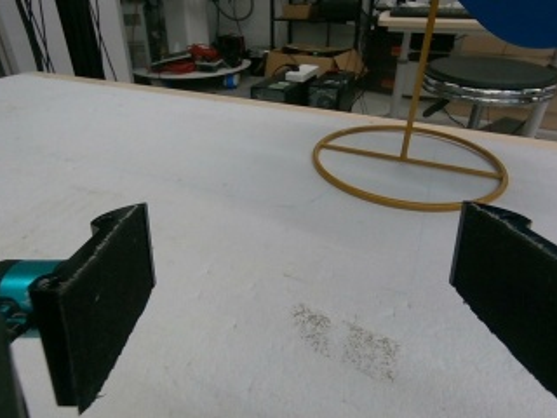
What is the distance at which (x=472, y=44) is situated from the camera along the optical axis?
86.68 inches

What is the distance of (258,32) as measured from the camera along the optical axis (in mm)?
3183

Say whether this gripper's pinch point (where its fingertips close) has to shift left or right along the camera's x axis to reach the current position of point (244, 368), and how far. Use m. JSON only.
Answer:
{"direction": "left", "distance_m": 0.019}

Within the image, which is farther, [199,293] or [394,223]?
[394,223]

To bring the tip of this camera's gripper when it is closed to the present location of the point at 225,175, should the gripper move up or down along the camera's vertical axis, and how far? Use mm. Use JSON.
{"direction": "up", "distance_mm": 35}

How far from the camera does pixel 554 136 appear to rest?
212.8cm

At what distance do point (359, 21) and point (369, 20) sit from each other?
7.5 centimetres

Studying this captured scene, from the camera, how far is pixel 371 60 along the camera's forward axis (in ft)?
8.881

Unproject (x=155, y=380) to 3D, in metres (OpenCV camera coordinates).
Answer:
(-0.051, 0.072, 0.155)

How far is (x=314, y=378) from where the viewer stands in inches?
6.22

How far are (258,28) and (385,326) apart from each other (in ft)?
11.111

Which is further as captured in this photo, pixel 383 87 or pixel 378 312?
pixel 383 87

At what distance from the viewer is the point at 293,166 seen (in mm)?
327

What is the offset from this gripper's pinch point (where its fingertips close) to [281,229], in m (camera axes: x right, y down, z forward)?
(-0.003, 0.007, 0.136)

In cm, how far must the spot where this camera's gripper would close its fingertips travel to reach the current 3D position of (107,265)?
5.5

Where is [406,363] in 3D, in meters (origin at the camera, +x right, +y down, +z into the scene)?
(0.055, 0.067, 0.165)

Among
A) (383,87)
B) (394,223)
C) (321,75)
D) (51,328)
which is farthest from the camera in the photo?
(383,87)

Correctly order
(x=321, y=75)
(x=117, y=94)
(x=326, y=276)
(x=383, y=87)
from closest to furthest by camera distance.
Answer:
1. (x=326, y=276)
2. (x=117, y=94)
3. (x=321, y=75)
4. (x=383, y=87)

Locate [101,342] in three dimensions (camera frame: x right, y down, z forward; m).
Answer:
(-0.034, 0.026, 0.072)

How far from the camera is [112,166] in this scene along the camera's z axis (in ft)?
1.064

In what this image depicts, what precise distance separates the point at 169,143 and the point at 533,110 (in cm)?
175.3

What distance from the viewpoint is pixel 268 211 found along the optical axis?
266mm

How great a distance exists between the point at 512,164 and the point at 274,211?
8.69 inches

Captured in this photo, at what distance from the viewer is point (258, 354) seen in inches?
6.59

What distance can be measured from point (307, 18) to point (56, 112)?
284.6cm

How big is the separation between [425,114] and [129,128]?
2.762 feet

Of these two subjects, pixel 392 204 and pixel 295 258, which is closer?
pixel 295 258
